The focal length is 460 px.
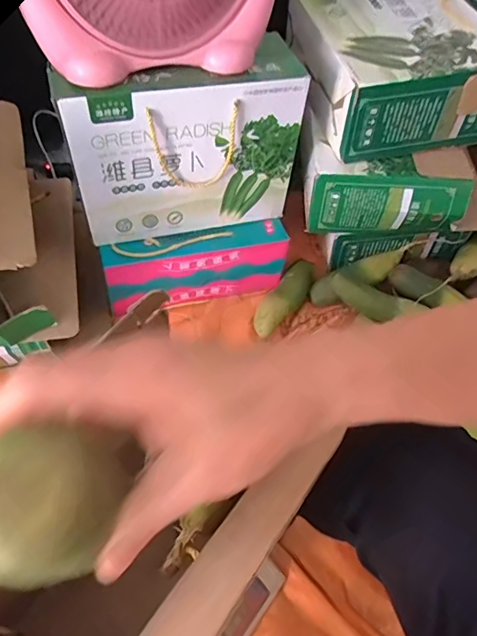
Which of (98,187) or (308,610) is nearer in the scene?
(308,610)

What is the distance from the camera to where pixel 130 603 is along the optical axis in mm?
543

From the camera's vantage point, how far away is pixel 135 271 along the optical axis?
2.629ft

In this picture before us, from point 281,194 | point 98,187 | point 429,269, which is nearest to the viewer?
point 98,187

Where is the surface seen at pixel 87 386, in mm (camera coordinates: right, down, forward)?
(-54, 24, 164)

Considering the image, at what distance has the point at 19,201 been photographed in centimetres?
67.2

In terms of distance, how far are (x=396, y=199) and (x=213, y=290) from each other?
370 mm

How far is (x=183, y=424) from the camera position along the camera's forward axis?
0.562ft

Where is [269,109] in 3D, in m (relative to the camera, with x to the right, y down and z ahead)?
(0.047, -0.312, 0.689)

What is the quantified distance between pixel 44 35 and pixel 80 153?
145mm

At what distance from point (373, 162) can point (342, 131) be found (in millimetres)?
79

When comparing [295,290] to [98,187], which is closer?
[98,187]

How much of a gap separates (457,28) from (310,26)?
0.239m

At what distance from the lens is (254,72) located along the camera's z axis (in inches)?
26.34

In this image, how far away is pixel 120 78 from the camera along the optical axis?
61.3 centimetres

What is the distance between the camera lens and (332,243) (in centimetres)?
91.8

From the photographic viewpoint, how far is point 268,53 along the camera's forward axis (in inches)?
26.91

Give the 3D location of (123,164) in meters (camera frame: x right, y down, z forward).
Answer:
(-0.172, -0.228, 0.686)

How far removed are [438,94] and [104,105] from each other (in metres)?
0.497

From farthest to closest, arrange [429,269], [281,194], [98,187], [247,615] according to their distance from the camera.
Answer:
[429,269]
[281,194]
[98,187]
[247,615]

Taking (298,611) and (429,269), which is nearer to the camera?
(298,611)

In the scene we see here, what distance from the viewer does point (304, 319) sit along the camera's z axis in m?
0.905

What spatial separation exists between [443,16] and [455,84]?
16.6 cm
